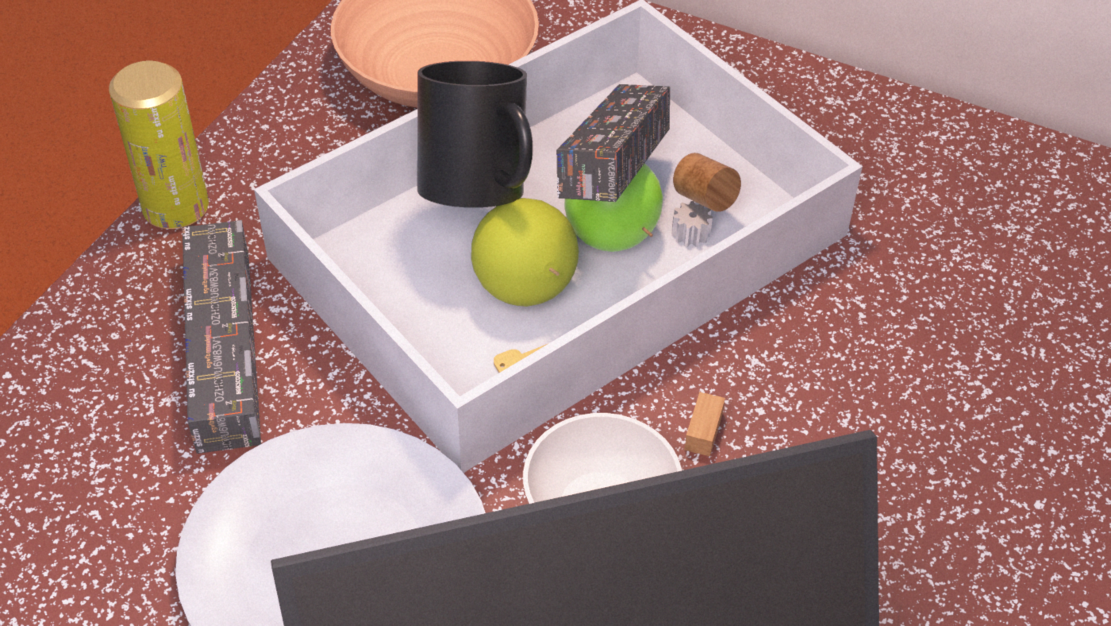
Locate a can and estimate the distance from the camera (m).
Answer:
(159, 144), 1.135 m

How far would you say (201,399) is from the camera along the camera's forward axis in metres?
1.047

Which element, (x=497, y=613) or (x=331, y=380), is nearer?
(x=497, y=613)

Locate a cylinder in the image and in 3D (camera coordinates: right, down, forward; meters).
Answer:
(707, 182), at (0.117, -0.101, 1.166)

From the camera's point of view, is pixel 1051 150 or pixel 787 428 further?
pixel 1051 150

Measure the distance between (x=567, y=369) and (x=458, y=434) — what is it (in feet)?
0.305

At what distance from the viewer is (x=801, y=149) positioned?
1195 millimetres

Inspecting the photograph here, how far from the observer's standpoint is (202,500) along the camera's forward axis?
101.9 cm

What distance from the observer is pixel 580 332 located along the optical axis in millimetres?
1042

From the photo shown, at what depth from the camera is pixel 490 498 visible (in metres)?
1.041

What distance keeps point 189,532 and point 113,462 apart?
96 millimetres

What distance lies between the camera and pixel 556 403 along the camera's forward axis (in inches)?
42.49

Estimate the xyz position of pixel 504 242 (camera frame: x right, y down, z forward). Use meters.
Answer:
(-0.037, -0.051, 1.098)

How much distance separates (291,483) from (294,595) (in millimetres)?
260

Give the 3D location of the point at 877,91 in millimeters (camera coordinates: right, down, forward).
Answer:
(282, -194, 1327)

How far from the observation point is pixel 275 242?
3.775ft

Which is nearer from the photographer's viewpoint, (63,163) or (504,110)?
(504,110)

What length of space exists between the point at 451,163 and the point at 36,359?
341mm

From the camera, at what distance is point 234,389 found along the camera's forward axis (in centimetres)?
105.3
